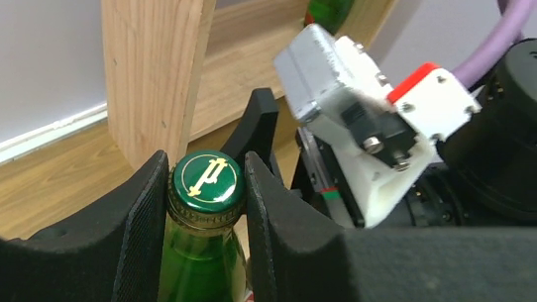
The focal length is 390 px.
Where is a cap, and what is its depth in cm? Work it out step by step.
Location: (205, 190)
Opposite edges: (205, 231), (208, 150)
Size in the image = sqrt((208 - 205)^2 + (231 - 150)^2) = 81 px
Physical size ≈ 2.7 cm
Depth = focal length * physical size / size in the image = 390 * 2.7 / 81 = 13.0 cm
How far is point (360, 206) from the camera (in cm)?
16.1
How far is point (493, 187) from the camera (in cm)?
17.0
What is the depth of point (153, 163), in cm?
12.8
